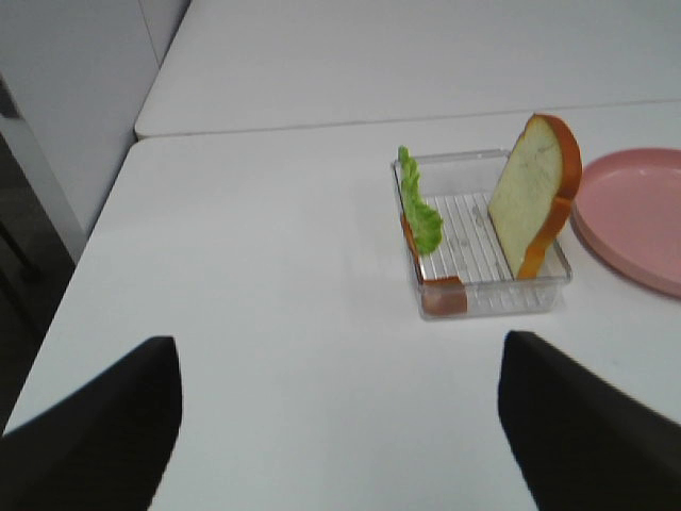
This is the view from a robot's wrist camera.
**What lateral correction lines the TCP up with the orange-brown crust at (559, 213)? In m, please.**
0.192 m right.

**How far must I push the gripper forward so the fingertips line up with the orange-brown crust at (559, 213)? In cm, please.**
32.0 cm or so.

